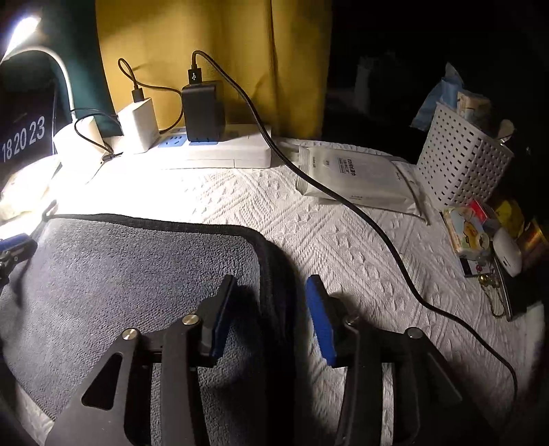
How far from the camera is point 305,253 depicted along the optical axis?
0.517ft

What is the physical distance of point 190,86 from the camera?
171 mm

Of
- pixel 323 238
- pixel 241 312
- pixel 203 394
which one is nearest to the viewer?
pixel 203 394

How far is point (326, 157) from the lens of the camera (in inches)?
8.70

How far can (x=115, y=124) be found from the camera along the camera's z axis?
26.2 cm

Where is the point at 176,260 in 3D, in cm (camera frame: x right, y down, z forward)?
(-6.7, 2.6, 13.6)

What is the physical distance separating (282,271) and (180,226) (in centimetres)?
8.6

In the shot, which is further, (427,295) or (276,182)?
(276,182)

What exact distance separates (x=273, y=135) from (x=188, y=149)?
0.117 meters

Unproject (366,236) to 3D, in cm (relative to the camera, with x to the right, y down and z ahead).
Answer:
(8.2, 1.1, 17.1)

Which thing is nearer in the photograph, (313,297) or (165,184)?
(313,297)

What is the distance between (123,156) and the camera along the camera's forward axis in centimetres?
23.9

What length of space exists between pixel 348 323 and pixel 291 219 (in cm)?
11.6

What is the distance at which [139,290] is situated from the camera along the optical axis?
0.117 metres

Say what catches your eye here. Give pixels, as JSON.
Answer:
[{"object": "black cable", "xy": [382, 235]}]

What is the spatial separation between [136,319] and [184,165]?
174mm

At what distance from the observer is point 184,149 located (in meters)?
0.212

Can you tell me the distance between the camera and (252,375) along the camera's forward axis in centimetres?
9.0
